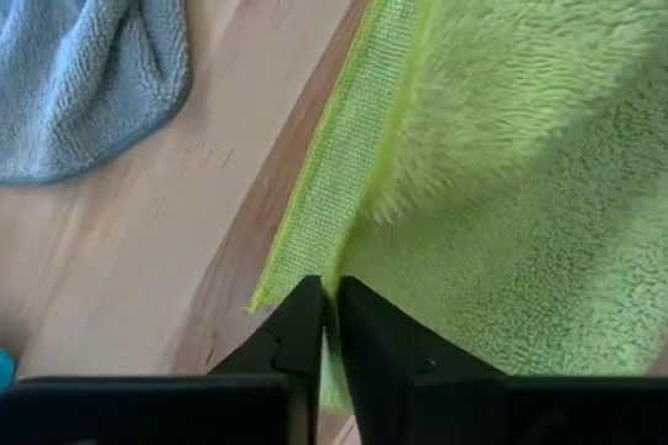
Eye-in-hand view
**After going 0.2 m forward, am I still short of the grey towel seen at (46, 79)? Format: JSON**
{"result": false}

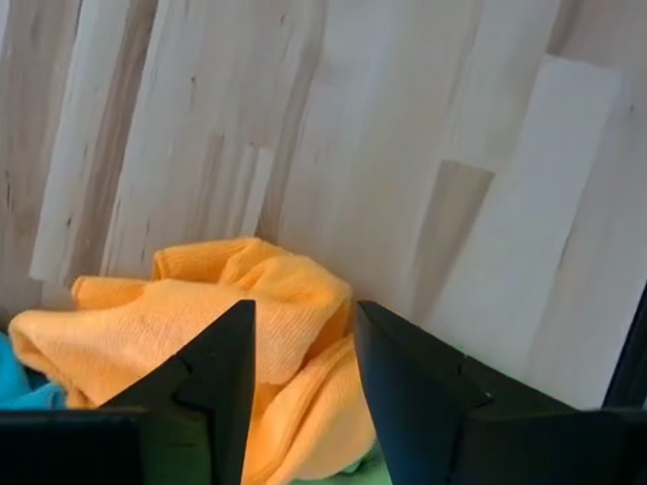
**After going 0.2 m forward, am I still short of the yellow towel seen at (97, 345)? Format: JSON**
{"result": false}

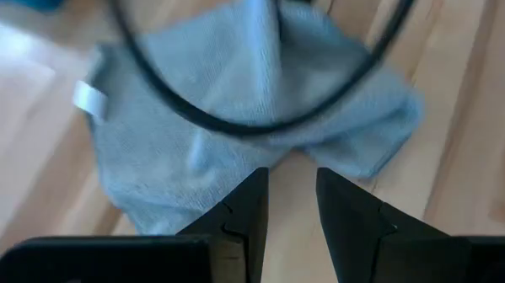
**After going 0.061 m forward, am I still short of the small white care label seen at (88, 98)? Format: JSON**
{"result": true}

